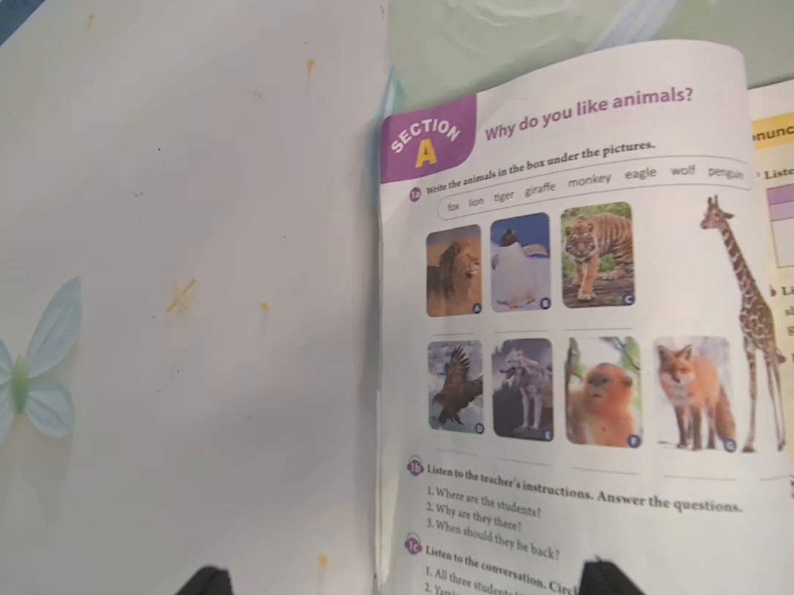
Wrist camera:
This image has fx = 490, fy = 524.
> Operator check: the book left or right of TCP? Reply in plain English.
Right, no doubt.
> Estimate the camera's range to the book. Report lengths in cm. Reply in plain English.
I'd say 16.0 cm.
